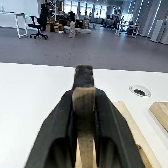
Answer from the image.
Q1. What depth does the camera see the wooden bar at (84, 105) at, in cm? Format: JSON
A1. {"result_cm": 6.4}

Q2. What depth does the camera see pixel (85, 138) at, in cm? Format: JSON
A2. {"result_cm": 7.5}

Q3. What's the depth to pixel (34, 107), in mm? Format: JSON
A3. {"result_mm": 229}

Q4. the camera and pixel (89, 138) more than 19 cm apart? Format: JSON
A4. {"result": false}

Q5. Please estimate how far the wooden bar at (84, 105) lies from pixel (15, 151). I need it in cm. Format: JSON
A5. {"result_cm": 15.7}

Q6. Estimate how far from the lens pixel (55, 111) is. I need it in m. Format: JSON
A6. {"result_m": 0.063}

